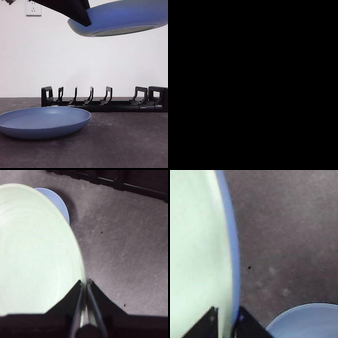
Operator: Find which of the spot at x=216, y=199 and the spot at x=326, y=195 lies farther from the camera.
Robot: spot at x=326, y=195
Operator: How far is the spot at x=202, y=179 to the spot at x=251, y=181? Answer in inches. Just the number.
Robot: 9.5
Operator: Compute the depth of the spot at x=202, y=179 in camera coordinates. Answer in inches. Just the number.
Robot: 5.3
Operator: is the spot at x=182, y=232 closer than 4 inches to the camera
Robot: No
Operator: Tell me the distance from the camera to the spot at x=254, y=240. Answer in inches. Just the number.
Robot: 14.9
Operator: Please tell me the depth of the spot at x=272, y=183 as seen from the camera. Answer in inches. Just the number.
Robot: 13.8
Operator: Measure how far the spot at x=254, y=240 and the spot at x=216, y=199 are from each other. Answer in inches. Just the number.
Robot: 10.2
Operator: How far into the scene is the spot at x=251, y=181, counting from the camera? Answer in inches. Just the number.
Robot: 14.6
